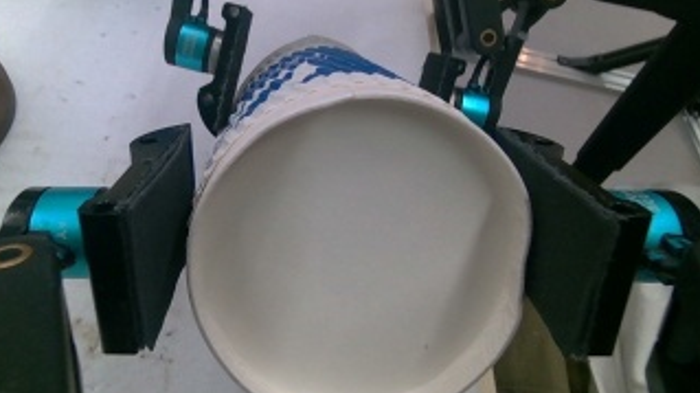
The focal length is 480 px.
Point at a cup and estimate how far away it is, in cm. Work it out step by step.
Location: (347, 295)
Edges: (207, 170), (509, 339)
Size in the image = √((509 − 207)² + (339 − 170)²) = 346 px
Actual size ≈ 6.2 cm
Depth = focal length × actual size / size in the image = 480 × 6.2 / 346 = 8.6 cm
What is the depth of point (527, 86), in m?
1.228
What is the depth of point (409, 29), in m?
0.355
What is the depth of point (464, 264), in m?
0.088
